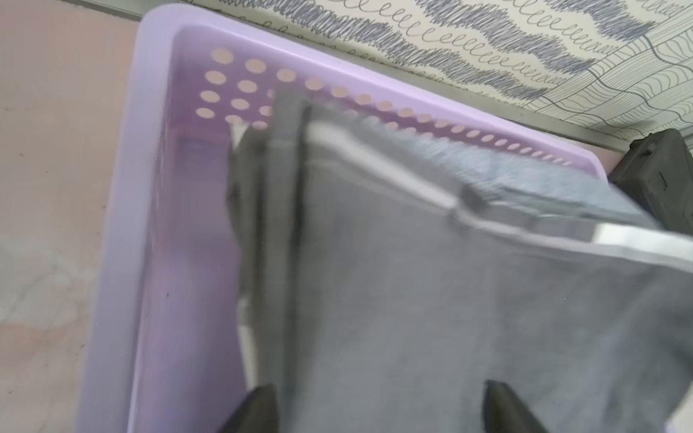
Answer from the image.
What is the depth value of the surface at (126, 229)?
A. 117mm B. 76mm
A
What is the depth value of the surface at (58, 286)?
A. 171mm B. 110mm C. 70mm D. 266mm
A
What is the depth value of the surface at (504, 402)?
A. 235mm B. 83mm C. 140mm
B
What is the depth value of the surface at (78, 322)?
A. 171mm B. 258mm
A
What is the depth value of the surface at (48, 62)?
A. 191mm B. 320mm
A
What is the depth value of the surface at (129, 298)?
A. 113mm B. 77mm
A
